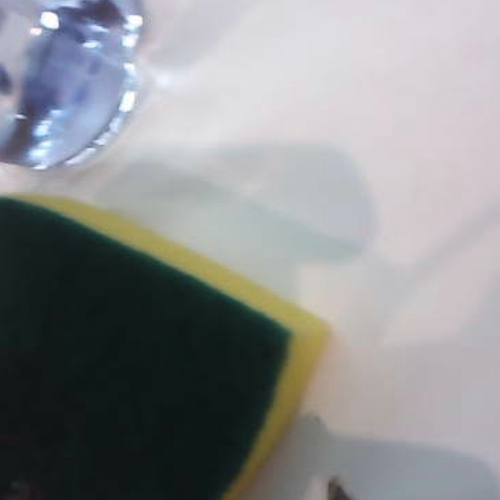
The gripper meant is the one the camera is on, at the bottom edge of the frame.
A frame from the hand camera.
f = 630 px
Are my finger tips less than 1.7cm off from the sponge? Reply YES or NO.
NO
